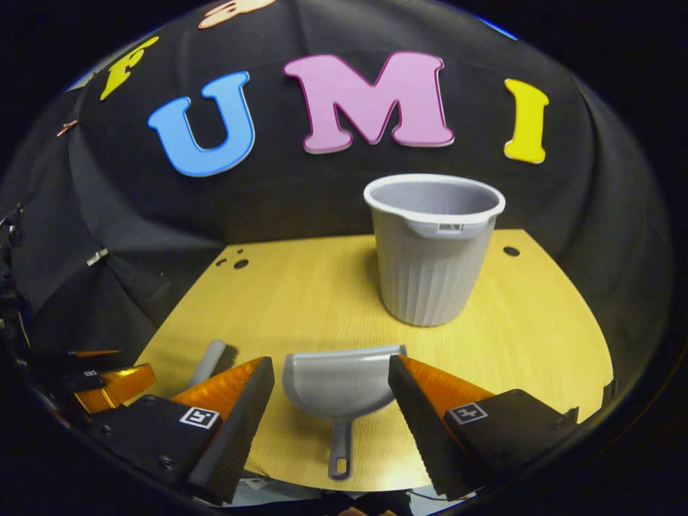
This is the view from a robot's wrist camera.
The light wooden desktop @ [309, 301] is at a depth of 49.0 cm.
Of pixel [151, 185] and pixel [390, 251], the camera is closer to pixel [390, 251].
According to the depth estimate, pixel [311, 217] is 64.2 cm from the camera.
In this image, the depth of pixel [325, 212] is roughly 62.5 cm.
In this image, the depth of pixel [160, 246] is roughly 63.0 cm.
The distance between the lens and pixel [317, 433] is 22.5 cm.
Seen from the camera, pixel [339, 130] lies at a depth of 43.4 cm.
